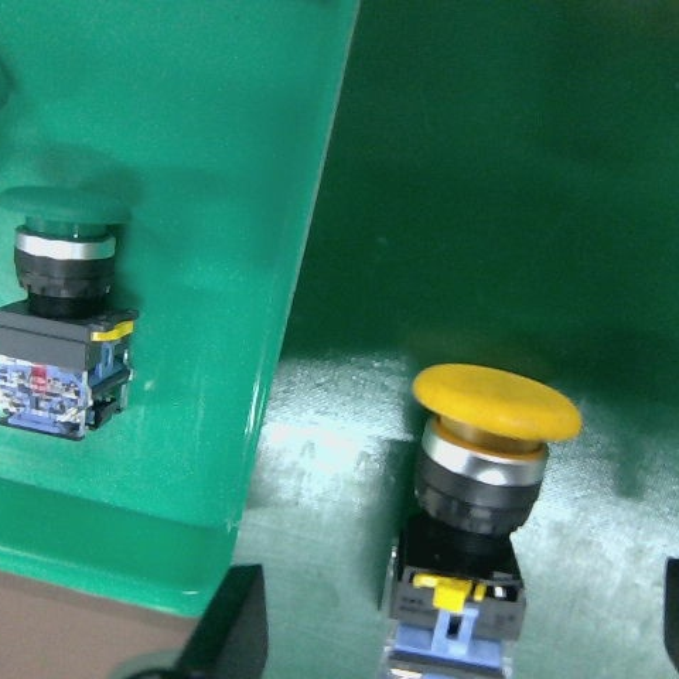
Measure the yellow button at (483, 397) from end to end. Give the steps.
Real size ≈ 4.0 cm
Edges: (418, 377), (580, 427)
Size in pixels = √((580 - 418)² + (427 - 377)²) = 170 px
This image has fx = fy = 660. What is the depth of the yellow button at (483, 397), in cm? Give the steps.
Distance from the camera = focal length × real size / size in pixels = 660 × 4.0 / 170 = 15.5 cm
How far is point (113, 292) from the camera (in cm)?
23.7
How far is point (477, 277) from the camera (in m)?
0.158
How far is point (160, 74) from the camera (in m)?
0.221
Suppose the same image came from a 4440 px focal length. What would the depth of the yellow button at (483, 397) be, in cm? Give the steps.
Distance from the camera = focal length × real size / size in pixels = 4440 × 4.0 / 170 = 104.5 cm
